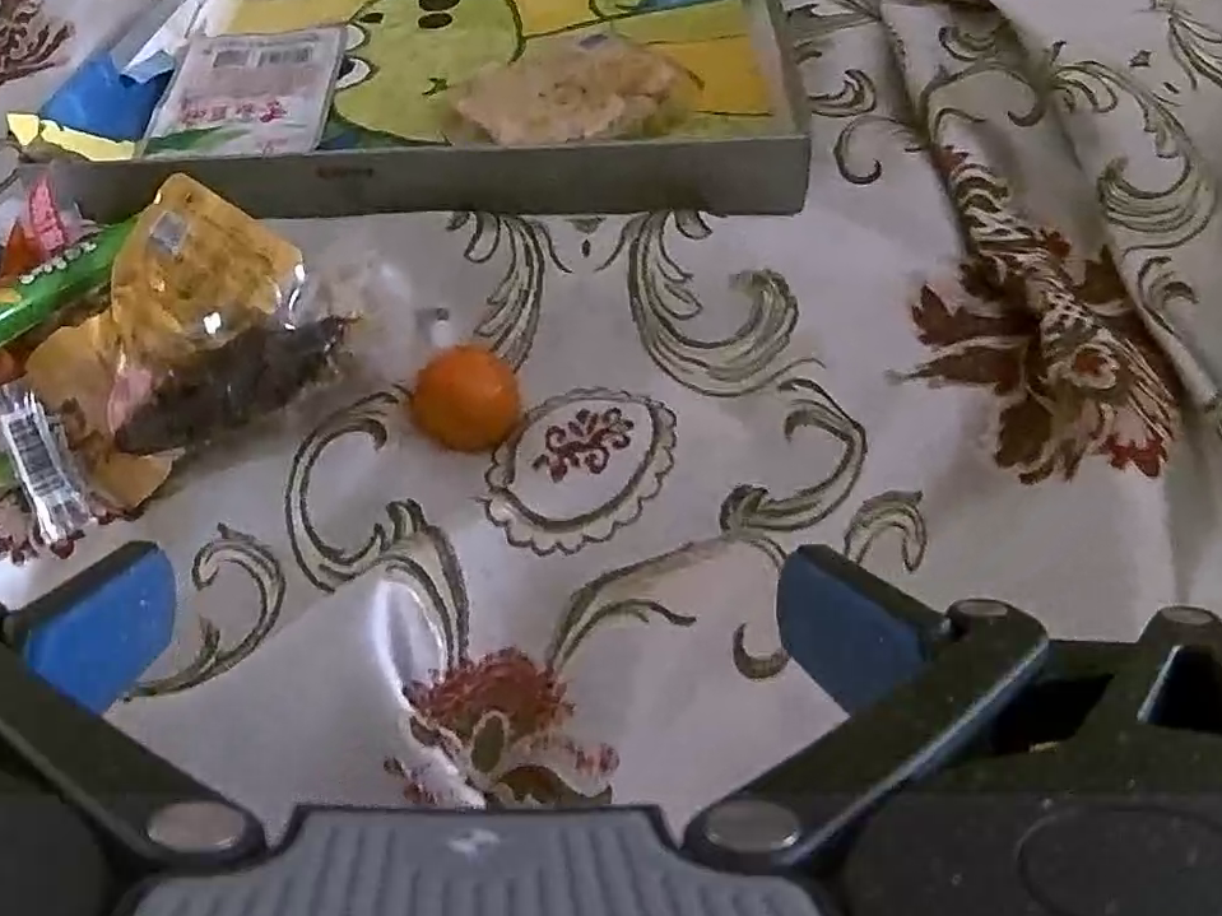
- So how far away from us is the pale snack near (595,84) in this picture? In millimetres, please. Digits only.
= 417
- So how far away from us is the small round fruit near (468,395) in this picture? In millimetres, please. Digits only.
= 299
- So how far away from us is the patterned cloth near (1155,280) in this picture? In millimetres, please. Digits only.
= 278
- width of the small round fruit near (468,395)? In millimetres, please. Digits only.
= 35
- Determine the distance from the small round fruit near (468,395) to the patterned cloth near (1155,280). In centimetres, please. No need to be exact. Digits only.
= 25
